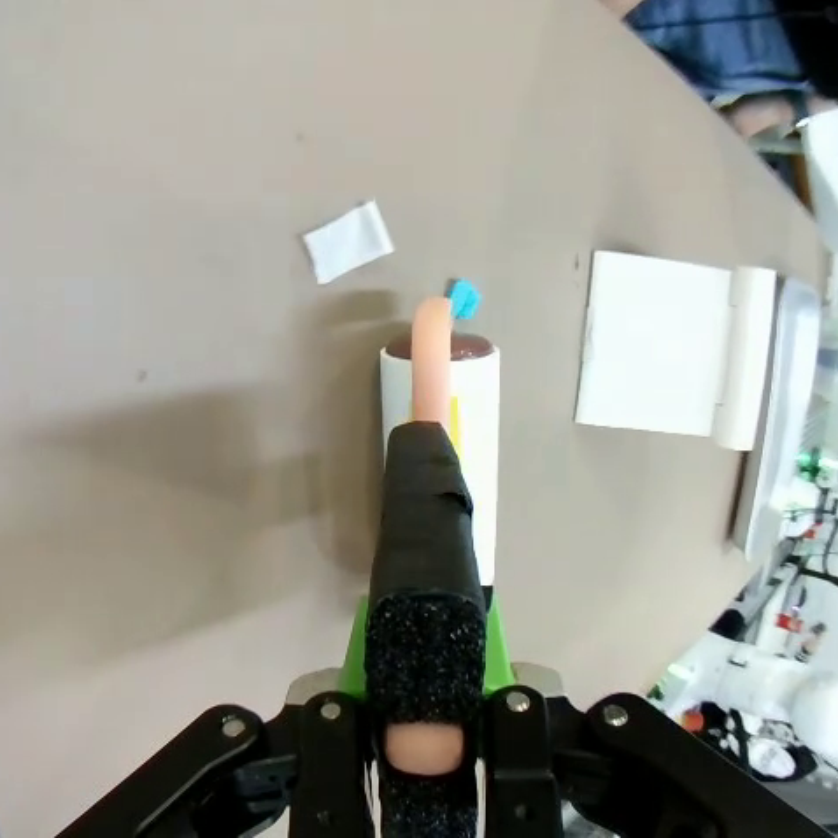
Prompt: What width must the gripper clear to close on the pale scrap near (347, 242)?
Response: I'd put it at 0.021 meters.

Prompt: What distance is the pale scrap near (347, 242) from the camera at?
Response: The depth is 0.228 meters.

